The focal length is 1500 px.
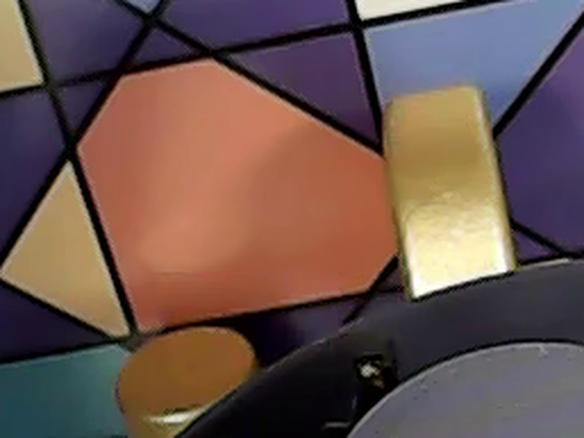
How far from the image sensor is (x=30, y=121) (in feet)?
0.93

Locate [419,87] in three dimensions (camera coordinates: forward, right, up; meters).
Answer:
(0.274, 0.023, 0.024)

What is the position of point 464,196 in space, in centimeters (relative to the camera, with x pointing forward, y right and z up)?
(21.5, 2.5, 0.3)

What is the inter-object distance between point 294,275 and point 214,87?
0.04m

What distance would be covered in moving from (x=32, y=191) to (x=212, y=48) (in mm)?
48

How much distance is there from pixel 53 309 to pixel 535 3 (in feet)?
0.38

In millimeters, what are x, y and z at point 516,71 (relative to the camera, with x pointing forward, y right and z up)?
(271, 41, 27)

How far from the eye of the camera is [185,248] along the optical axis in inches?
11.64

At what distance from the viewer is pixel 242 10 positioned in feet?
0.88

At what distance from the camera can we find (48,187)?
0.29 metres

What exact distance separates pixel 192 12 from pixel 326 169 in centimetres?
4.0

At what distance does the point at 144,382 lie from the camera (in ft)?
0.93

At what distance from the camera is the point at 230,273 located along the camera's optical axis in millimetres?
298

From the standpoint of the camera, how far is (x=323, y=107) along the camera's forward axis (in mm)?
277

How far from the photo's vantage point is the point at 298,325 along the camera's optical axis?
303 millimetres

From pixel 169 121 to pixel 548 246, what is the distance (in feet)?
0.25

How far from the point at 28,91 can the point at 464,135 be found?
97 millimetres

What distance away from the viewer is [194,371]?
28.4 cm
